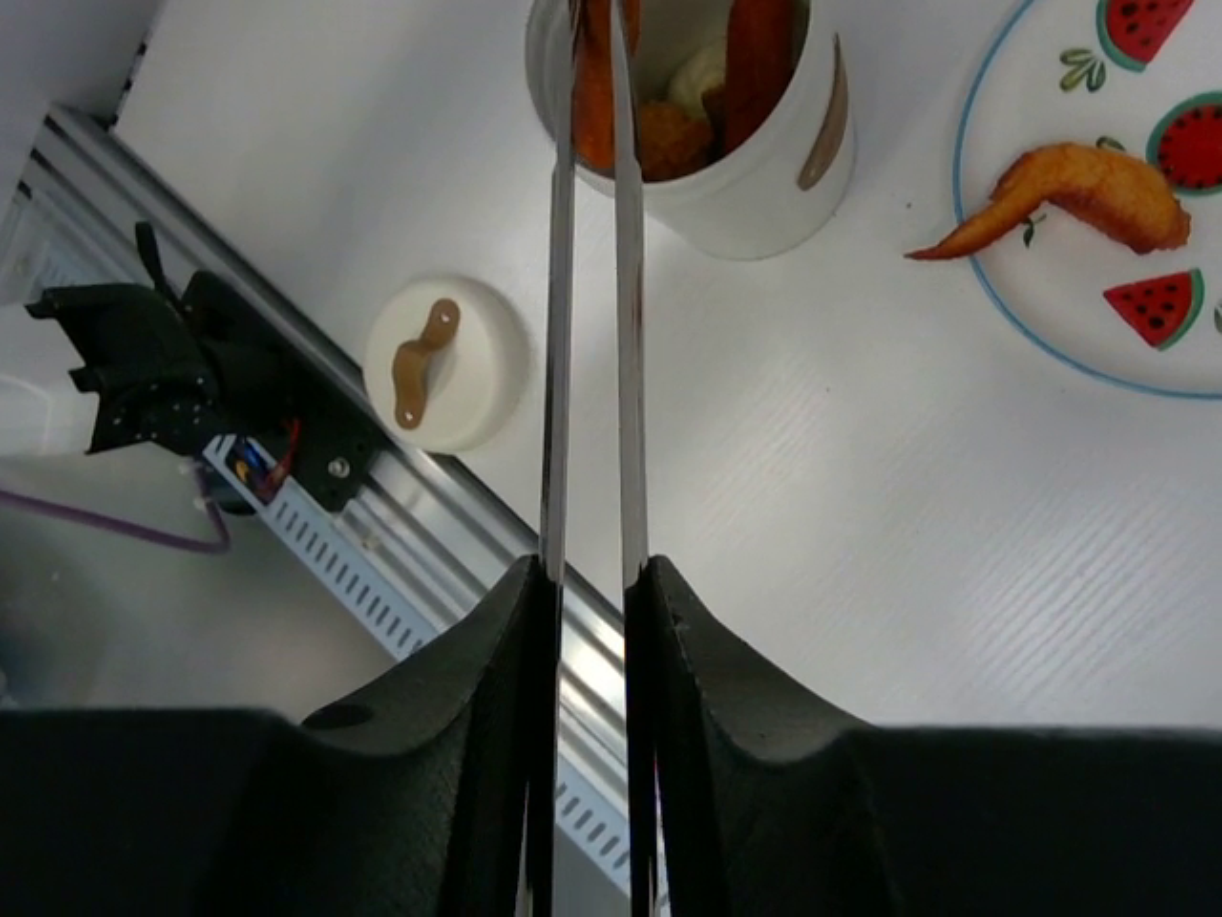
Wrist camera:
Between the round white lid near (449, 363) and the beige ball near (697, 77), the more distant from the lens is the round white lid.
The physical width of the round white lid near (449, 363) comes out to 101 mm.
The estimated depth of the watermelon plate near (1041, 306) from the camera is 337 mm.
